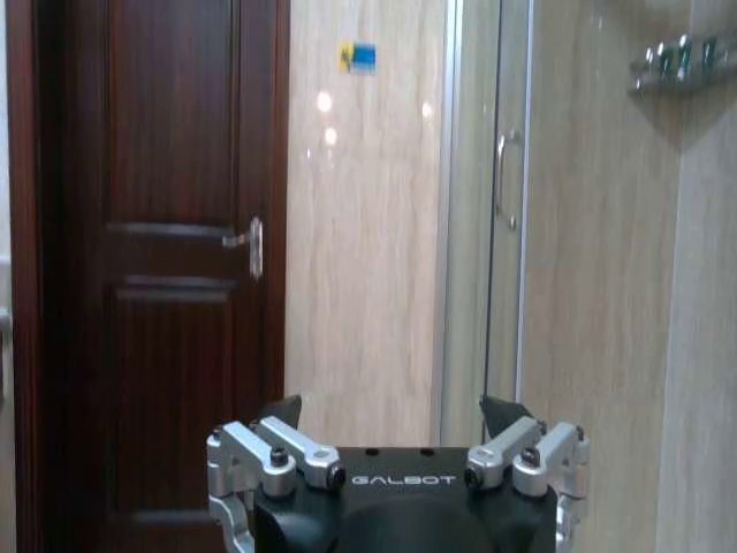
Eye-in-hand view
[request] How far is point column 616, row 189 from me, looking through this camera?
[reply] Roughly 1292 mm
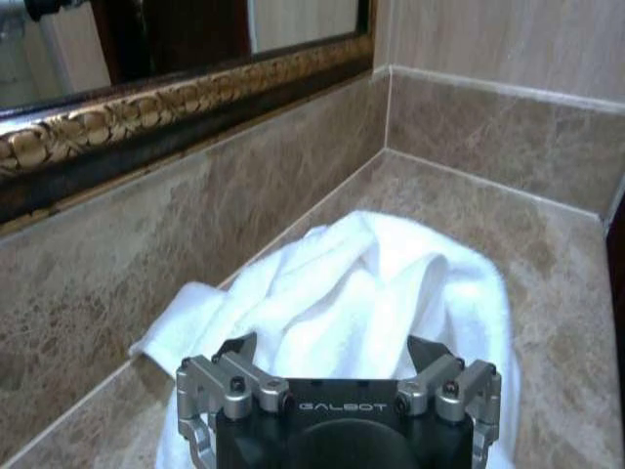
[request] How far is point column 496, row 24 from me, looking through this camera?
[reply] Roughly 480 mm
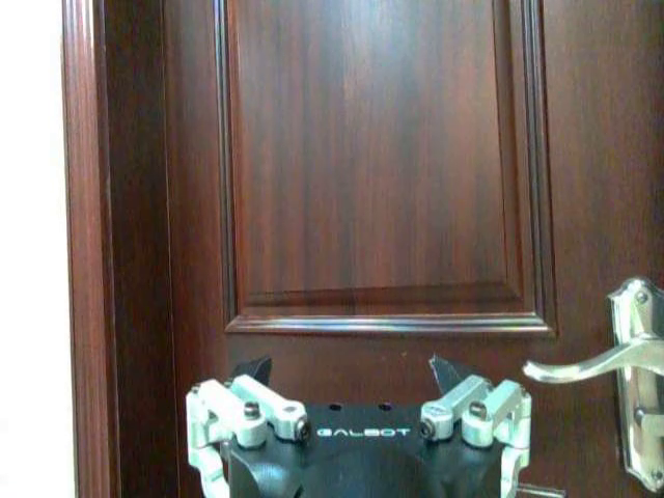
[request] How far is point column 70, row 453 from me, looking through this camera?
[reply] Roughly 504 mm
